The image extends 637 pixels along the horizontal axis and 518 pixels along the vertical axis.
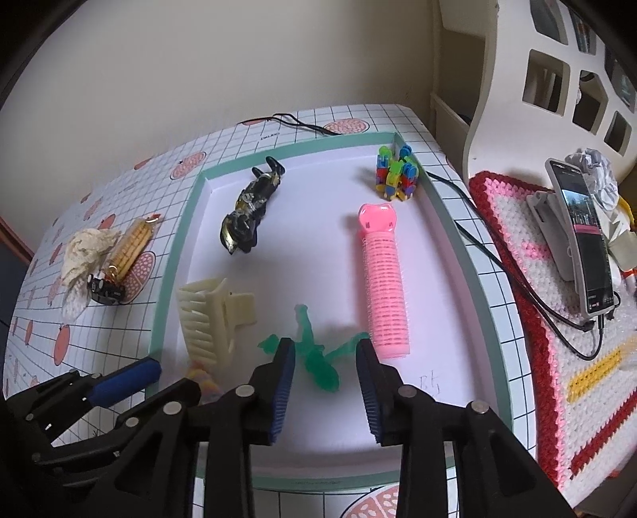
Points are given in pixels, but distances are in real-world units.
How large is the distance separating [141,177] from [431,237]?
19.78 inches

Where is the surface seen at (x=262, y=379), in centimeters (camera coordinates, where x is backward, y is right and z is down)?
(-8.7, -2.3, 3.7)

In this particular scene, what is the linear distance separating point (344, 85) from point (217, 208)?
0.364 meters

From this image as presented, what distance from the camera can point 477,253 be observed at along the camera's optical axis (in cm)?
17.7

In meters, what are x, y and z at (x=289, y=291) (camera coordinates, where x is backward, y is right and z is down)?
(-0.179, -0.025, 0.007)

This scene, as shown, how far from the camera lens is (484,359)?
124 mm

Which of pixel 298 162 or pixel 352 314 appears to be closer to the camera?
pixel 352 314

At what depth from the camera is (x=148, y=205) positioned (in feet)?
0.948

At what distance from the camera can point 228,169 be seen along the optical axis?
0.803 ft

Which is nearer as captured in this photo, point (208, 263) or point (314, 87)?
point (208, 263)

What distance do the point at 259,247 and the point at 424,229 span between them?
0.460 ft

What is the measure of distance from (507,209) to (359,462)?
273 mm

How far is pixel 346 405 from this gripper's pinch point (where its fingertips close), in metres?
0.042

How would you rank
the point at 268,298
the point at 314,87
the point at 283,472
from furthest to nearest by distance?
the point at 314,87, the point at 268,298, the point at 283,472

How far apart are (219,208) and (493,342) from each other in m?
0.271

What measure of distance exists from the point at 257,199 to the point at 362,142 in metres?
0.133

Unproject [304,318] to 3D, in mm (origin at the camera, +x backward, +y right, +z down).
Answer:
(-166, -13, 26)

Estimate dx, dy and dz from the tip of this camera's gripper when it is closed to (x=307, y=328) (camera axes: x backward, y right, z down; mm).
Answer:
(-31, -12, -5)

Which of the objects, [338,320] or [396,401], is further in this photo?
[338,320]

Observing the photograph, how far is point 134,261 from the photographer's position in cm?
23.2

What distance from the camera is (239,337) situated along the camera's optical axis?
0.167m

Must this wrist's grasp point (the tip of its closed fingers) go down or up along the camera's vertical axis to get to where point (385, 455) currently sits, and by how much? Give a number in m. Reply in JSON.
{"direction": "down", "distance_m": 0.068}

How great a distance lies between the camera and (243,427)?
0.063 m

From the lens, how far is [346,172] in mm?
236

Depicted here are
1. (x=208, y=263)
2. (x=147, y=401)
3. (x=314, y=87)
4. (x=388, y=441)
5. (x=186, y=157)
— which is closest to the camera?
(x=388, y=441)

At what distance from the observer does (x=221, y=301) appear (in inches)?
5.26

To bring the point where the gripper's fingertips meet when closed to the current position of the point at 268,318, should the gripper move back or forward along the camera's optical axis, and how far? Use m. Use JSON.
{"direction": "forward", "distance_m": 0.041}
